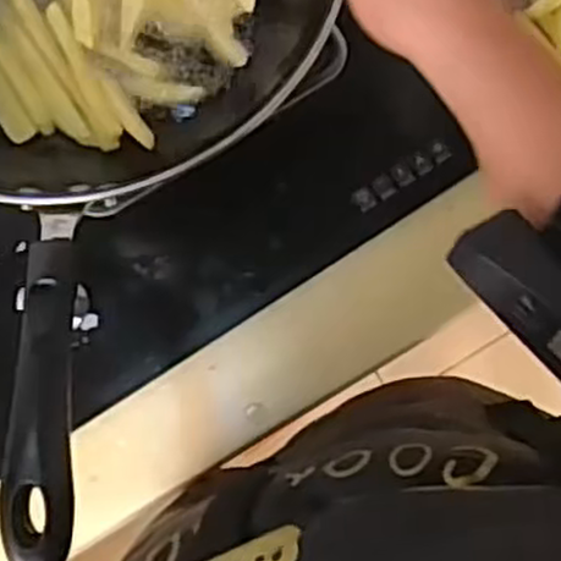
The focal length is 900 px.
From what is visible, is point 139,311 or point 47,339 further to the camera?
point 139,311

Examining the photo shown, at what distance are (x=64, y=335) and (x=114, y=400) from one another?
17.5 cm

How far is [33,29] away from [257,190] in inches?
7.15

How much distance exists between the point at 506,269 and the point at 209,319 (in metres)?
0.330

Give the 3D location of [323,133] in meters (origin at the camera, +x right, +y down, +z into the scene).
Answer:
(0.031, -0.106, 0.646)

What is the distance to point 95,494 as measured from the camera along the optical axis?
0.634 metres

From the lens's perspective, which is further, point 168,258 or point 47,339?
point 168,258

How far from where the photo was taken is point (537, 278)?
1.131 feet

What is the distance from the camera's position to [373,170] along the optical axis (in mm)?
641

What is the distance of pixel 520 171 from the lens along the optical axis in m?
0.378

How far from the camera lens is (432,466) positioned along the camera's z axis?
15.83 inches

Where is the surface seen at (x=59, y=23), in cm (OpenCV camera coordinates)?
(-14.5, -17.1, 60.8)

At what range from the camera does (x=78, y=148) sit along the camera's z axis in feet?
1.991

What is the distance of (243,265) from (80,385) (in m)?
0.137

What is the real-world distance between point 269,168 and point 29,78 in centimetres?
16.9

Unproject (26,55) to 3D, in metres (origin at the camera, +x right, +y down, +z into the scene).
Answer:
(-0.166, -0.149, 0.608)

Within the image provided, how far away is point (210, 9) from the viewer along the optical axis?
1.972 ft

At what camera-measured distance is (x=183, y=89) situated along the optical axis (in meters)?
0.593

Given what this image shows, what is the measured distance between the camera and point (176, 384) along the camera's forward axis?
0.640 metres

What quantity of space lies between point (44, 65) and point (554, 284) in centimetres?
39.5
